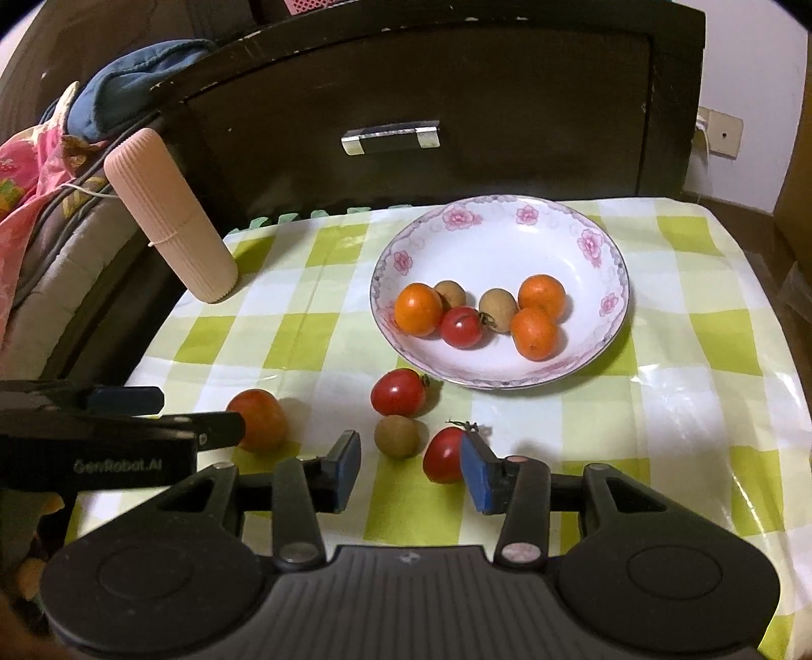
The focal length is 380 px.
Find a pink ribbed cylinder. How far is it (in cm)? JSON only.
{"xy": [142, 170], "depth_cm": 22.3}
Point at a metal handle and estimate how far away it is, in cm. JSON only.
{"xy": [410, 134], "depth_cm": 28.8}
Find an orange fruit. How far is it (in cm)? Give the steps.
Location: (418, 305)
Opposite edges: (405, 332), (430, 287)
Size in the image = sqrt((430 - 405)^2 + (332 - 287)^2) = 51 px
Real size: about 3.4 cm
Distance = focal length * real size / size in the image = 380 * 3.4 / 51 = 25.3 cm
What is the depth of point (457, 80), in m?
0.25
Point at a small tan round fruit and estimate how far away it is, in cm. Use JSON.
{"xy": [497, 303], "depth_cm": 24.0}
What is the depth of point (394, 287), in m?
0.28
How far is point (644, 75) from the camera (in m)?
0.19
